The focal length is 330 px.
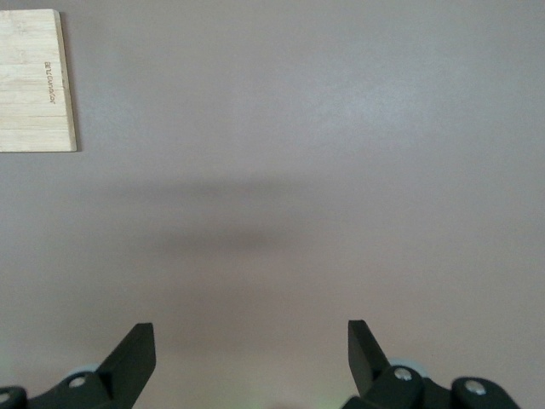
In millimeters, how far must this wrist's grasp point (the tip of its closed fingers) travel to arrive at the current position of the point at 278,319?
509

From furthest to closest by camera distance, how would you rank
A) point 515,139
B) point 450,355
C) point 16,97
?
point 450,355 → point 16,97 → point 515,139

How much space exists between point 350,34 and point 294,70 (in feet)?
0.34

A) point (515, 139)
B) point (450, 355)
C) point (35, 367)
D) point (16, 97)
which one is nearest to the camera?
point (515, 139)

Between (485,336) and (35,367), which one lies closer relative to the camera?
(485,336)

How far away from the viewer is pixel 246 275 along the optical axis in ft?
2.07

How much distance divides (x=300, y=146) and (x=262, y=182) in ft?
0.30

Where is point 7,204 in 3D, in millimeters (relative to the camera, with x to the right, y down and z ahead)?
(-531, -2, 648)

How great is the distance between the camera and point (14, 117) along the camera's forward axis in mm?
590

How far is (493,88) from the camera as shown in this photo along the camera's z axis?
20.67 inches

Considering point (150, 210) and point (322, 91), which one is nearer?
point (322, 91)

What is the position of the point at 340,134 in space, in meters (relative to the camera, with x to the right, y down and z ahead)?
(0.112, -0.122, 0.562)

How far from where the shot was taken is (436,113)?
1.776ft

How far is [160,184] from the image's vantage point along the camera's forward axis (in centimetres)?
61.0

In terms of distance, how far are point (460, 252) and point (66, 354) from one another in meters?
0.83

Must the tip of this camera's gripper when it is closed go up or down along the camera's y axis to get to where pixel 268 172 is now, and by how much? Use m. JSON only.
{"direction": "up", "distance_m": 0.119}

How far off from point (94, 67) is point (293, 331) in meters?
0.61

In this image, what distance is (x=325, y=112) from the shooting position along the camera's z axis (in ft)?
1.83

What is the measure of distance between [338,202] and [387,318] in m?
0.24

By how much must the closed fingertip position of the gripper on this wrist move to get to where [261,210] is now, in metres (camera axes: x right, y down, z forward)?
(-0.014, -0.051, 0.439)

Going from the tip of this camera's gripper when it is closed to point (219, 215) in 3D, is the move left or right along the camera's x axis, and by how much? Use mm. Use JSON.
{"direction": "left", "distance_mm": 92}

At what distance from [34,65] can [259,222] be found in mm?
478

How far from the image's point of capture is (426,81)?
20.96 inches

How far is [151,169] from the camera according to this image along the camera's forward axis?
605 millimetres

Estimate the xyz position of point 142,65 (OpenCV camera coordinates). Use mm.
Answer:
(-229, -244, 567)

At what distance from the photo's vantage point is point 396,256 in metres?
0.60

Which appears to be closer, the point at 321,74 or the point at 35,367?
the point at 321,74
